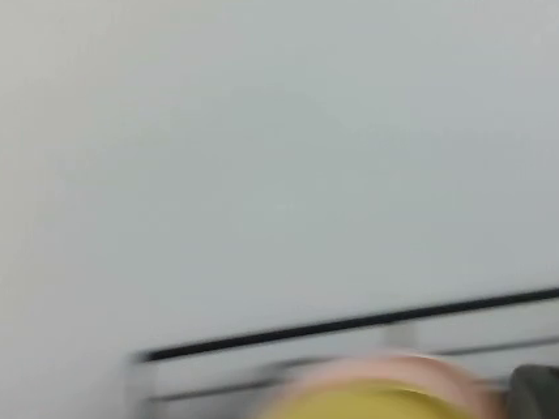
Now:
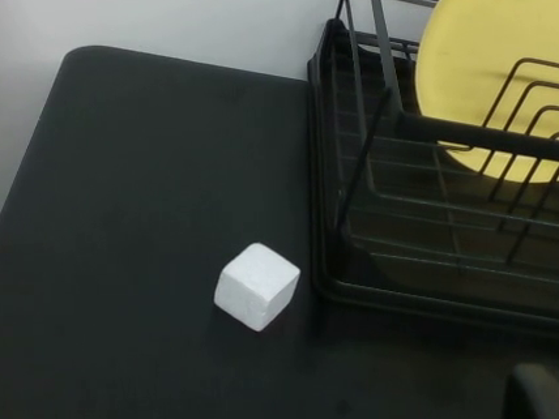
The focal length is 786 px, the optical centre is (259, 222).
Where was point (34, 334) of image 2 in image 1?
out of view
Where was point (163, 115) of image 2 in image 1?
out of view
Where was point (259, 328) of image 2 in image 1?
out of view
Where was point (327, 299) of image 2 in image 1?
out of view
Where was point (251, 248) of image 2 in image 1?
out of view
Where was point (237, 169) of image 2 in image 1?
out of view
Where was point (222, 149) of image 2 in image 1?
out of view
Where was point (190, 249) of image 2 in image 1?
out of view
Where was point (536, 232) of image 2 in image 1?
out of view
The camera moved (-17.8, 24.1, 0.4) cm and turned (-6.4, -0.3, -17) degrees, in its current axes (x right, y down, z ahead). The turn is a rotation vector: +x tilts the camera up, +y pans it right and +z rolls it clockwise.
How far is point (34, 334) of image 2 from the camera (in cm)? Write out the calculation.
Match in image 1: out of view, so can't triangulate
Estimated depth: about 42.7 cm
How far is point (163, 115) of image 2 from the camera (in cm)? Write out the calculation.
Match in image 1: out of view, so can't triangulate
Estimated depth: about 61.7 cm
